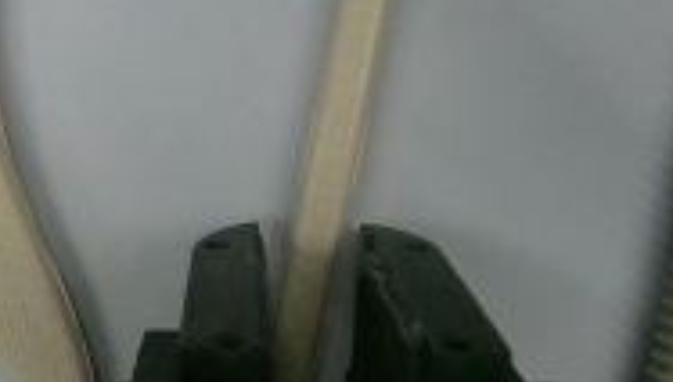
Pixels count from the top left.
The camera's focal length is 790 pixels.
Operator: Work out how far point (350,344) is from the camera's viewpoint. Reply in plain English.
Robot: About 94 millimeters.
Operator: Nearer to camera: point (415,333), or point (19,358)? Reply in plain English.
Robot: Point (415,333) is closest.
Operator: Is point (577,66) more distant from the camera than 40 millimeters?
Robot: yes
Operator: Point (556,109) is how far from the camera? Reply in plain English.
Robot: 111 millimeters from the camera.
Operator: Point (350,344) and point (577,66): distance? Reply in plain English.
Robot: Best guess: 49 millimeters.
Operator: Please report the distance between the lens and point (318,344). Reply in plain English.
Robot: 93 millimeters, roughly.
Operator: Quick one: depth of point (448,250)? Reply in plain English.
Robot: It's 108 millimeters away.
